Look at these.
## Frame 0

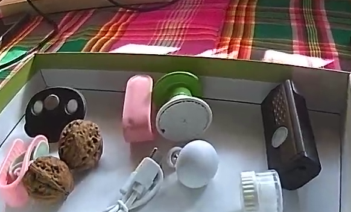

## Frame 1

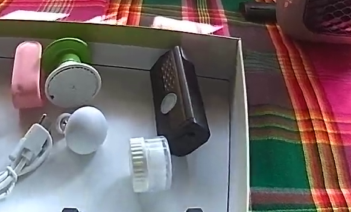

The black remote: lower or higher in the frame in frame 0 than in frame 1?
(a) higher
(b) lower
b
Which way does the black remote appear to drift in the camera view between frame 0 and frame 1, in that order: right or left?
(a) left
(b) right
a
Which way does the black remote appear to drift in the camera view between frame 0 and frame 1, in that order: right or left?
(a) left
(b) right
a
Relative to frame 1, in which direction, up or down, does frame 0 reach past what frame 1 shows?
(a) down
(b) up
b
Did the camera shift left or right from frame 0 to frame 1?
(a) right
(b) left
a
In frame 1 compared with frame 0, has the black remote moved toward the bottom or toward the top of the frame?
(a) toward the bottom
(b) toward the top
b
